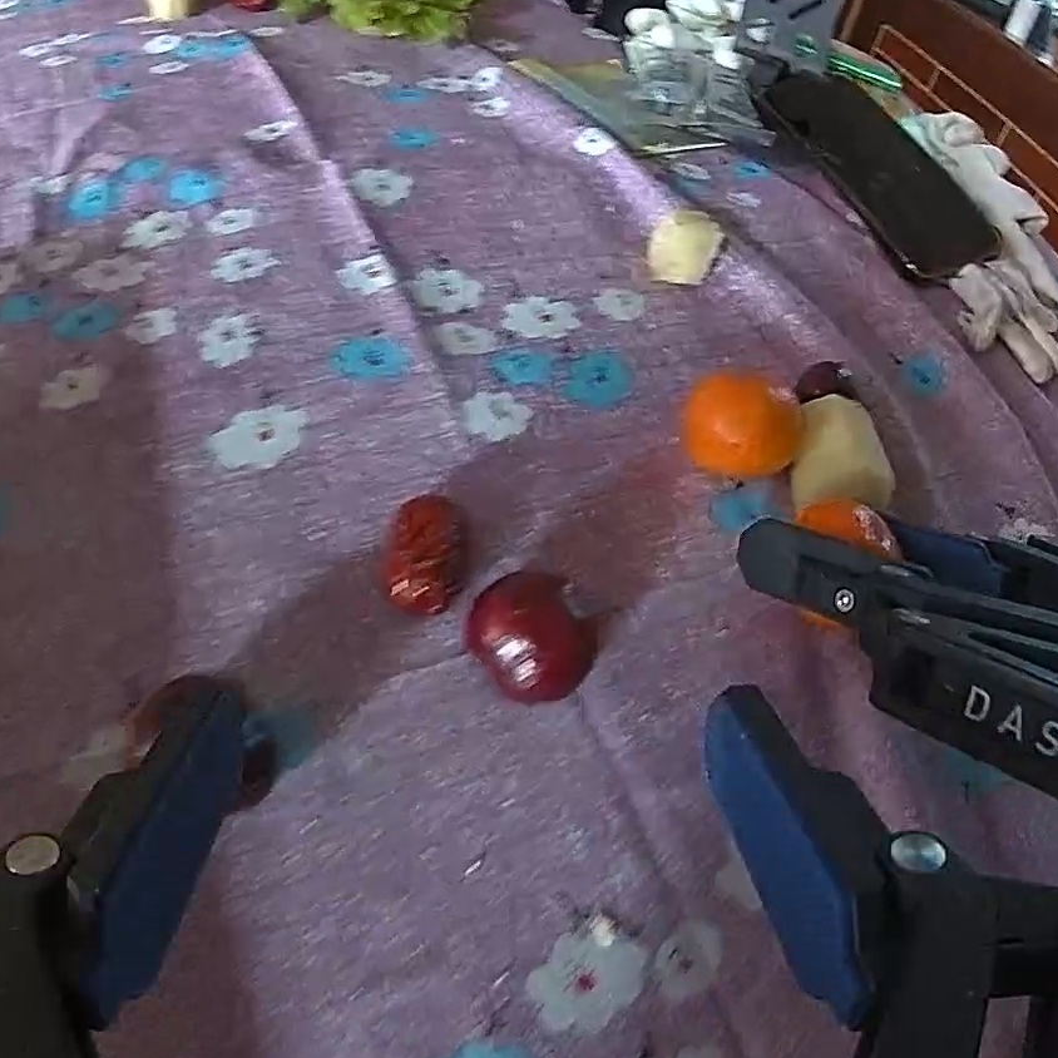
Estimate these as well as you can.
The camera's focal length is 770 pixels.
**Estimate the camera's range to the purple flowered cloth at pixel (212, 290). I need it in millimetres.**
~236 millimetres

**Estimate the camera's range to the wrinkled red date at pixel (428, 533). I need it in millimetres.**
~180 millimetres

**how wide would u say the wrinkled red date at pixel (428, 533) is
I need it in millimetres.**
~19 millimetres

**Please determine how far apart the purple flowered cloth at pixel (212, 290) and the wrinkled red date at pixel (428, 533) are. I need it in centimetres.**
~12.0 centimetres

